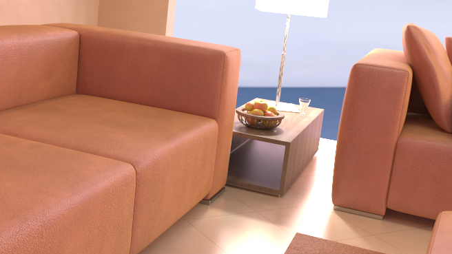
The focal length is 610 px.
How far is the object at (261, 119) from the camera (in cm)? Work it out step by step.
Edges: (235, 113), (281, 122)
Real size ≈ 22.3 cm
Apparent size = sqrt((281 - 235)^2 + (122 - 113)^2) = 47 px
Distance from the camera = focal length * real size / apparent size = 610 * 22.3 / 47 = 289.4 cm
